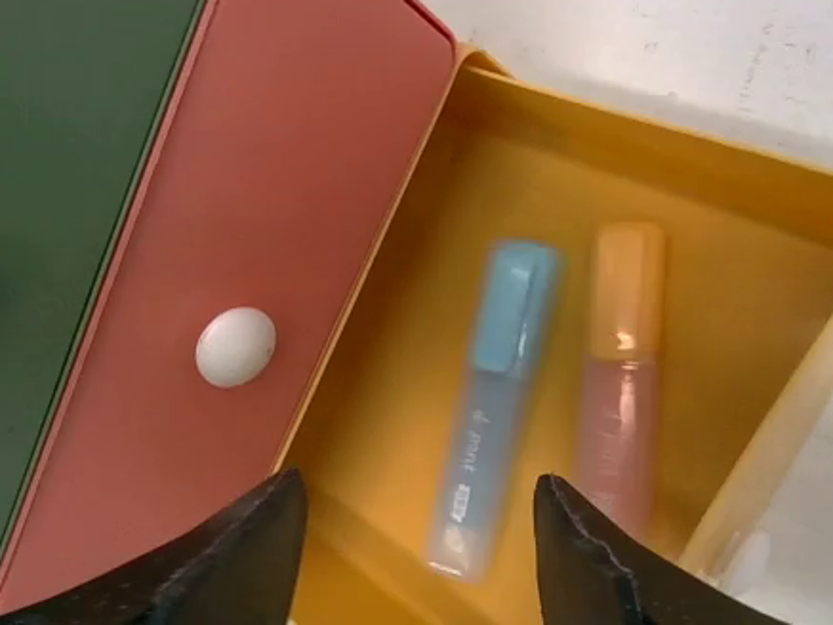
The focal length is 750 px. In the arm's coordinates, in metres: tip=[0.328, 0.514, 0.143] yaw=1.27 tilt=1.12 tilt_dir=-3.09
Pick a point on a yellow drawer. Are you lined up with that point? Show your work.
Yellow drawer: at (786, 248)
Spot straight below the gripper: (631, 498)
Error right in the image ≈ 0.051 m
Error up in the image ≈ 0.072 m
Image right, in the arm's axes = (cos(yaw), sin(yaw)) = (cos(1.27), sin(1.27)) = (0.296, 0.955)
Image up, in the arm's axes = (-sin(yaw), cos(yaw)) = (-0.955, 0.296)
Move = error right × image right + error up × image up = 0.051 × (0.296, 0.955) + 0.072 × (-0.955, 0.296) = (-0.054, 0.070) m
Goal = tip + move = (0.328, 0.514) + (-0.054, 0.070) = (0.274, 0.584) m
Distance to move = √((-0.054)² + 0.070²) = 0.088 m
Lined up (within 0.02 m)? 0.088 ≥ 0.02, so no
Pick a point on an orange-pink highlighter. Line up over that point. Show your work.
Orange-pink highlighter: at (616, 437)
Spot straight below the gripper: (631, 498)
Error right in the image ≈ 0.002 m
Error up in the image ≈ 0.018 m
Image right, in the arm's axes = (cos(yaw), sin(yaw)) = (cos(1.27), sin(1.27)) = (0.296, 0.955)
Image up, in the arm's axes = (-sin(yaw), cos(yaw)) = (-0.955, 0.296)
Move = error right × image right + error up × image up = 0.002 × (0.296, 0.955) + 0.018 × (-0.955, 0.296) = (-0.017, 0.007) m
Goal = tip + move = (0.328, 0.514) + (-0.017, 0.007) = (0.311, 0.521) m
Distance to move = √((-0.017)² + 0.007²) = 0.018 m
Already lined up (within 0.02 m)? 0.018 < 0.02, so yes
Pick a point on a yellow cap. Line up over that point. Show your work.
Yellow cap: at (629, 248)
Spot straight below the gripper: (631, 498)
Error right in the image ≈ 0.009 m
Error up in the image ≈ 0.075 m
Image right, in the arm's axes = (cos(yaw), sin(yaw)) = (cos(1.27), sin(1.27)) = (0.296, 0.955)
Image up, in the arm's axes = (-sin(yaw), cos(yaw)) = (-0.955, 0.296)
Move = error right × image right + error up × image up = 0.009 × (0.296, 0.955) + 0.075 × (-0.955, 0.296) = (-0.069, 0.031) m
Goal = tip + move = (0.328, 0.514) + (-0.069, 0.031) = (0.259, 0.545) m
Distance to move = √((-0.069)² + 0.031²) = 0.076 m
Already lined up (within 0.02 m)? 0.076 ≥ 0.02, so no
